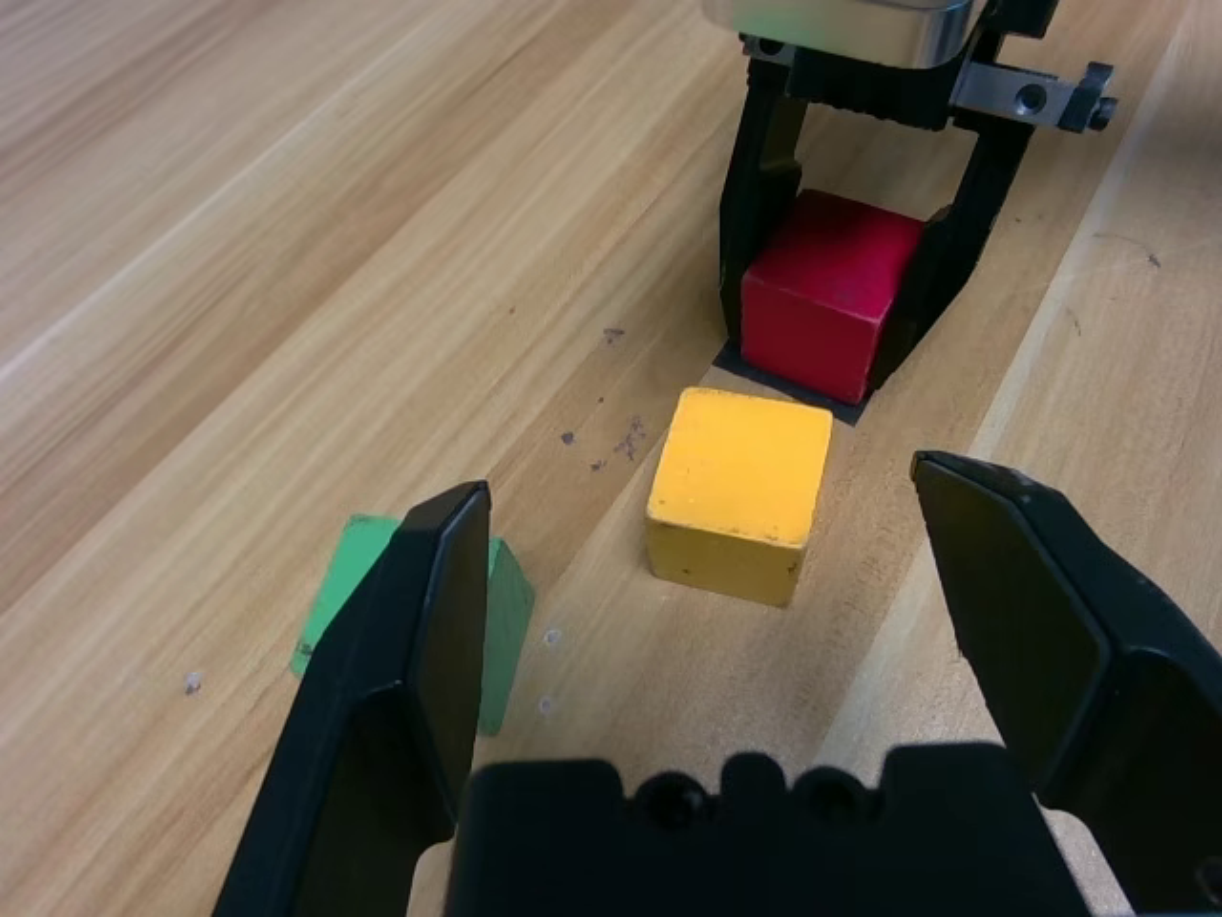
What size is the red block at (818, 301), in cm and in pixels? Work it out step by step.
True size ~ 5.6 cm
Edges: (787, 380), (858, 202)
Size in pixels = sqrt((858 - 787)**2 + (380 - 202)**2) = 192 px
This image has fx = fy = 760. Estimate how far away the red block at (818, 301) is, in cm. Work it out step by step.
Depth = focal length * true size / size in pixels = 760 * 5.6 / 192 = 22.2 cm
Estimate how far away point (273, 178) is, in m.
0.323
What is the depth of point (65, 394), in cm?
27.0
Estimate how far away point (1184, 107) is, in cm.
28.8
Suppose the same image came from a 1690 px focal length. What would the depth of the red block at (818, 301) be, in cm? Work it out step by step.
Depth = focal length * true size / size in pixels = 1690 * 5.6 / 192 = 49.3 cm
